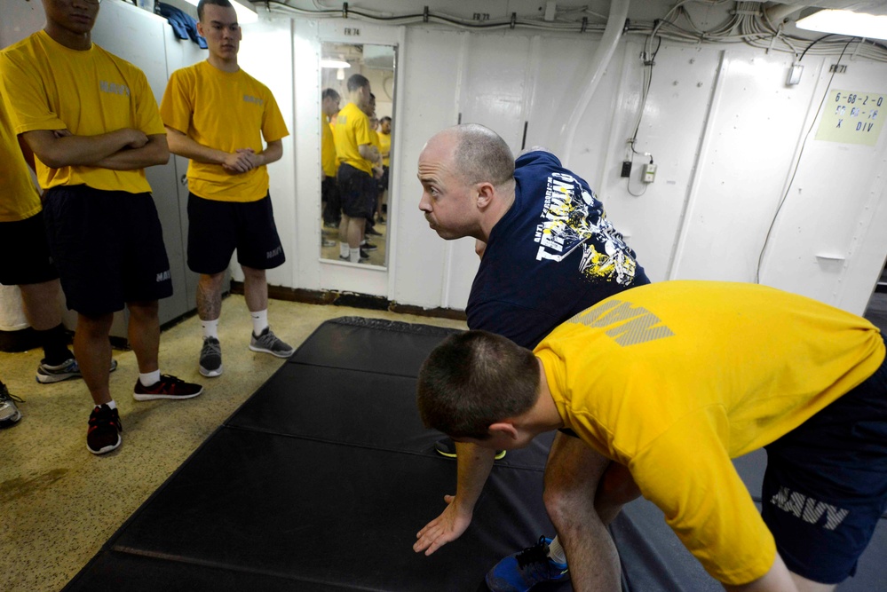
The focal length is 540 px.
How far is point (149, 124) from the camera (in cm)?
172.9
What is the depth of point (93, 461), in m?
1.691
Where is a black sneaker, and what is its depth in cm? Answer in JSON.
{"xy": [450, 449], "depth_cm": 172.5}
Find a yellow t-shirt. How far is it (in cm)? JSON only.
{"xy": [222, 126], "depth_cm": 204.2}
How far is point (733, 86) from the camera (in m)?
2.567
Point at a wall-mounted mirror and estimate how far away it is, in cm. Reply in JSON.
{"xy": [360, 157], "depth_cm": 280.4}
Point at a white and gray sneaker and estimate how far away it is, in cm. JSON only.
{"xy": [62, 371], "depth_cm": 206.5}
